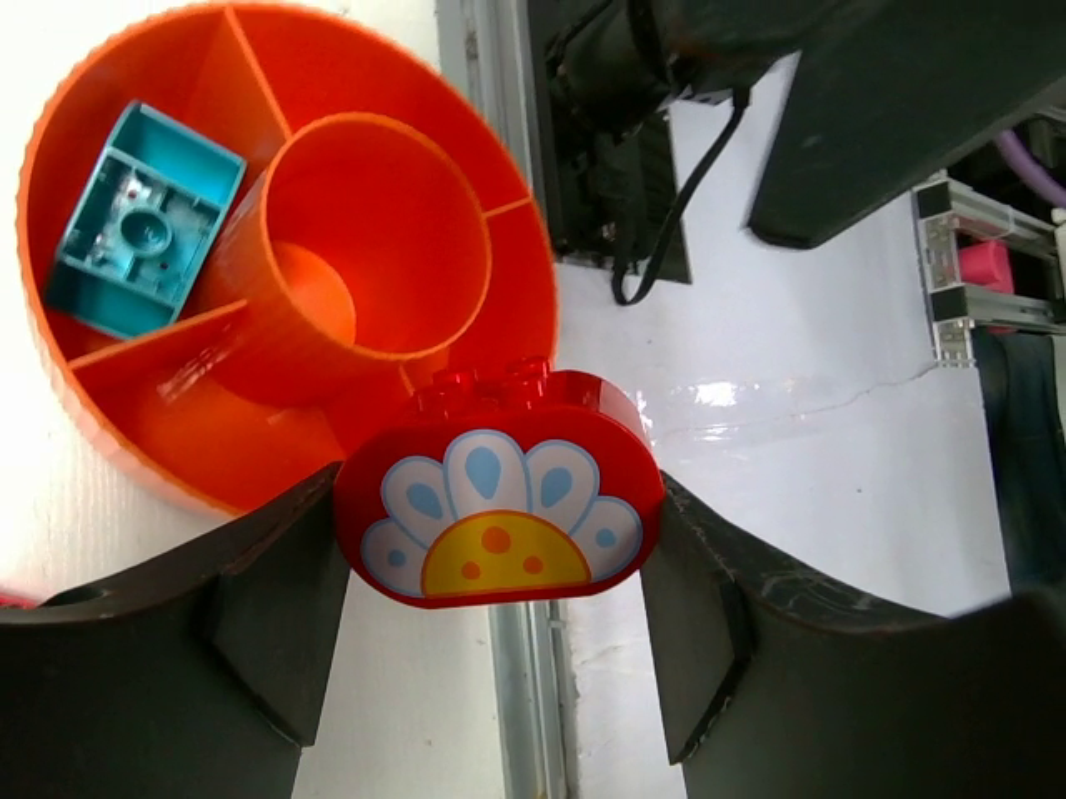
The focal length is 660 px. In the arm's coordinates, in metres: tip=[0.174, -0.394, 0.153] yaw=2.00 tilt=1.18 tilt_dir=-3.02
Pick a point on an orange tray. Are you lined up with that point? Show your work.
Orange tray: at (378, 258)
Where the gripper would land if it went straight down: (496, 479)
Error right in the picture ≈ -0.001 m
Error up in the picture ≈ 0.081 m
Picture right, in the arm's axes = (cos(yaw), sin(yaw)) = (cos(2.00), sin(2.00)) = (-0.416, 0.909)
Picture up, in the arm's axes = (-sin(yaw), cos(yaw)) = (-0.909, -0.416)
Move = error right × picture right + error up × picture up = -0.001 × (-0.416, 0.909) + 0.081 × (-0.909, -0.416) = (-0.073, -0.035) m
New position = tip + move = (0.174, -0.394) + (-0.073, -0.035) = (0.101, -0.429) m
Length of the move = √((-0.073)² + (-0.035)²) = 0.081 m
Lined up (within 0.02 m)? 0.081 ≥ 0.02, so no
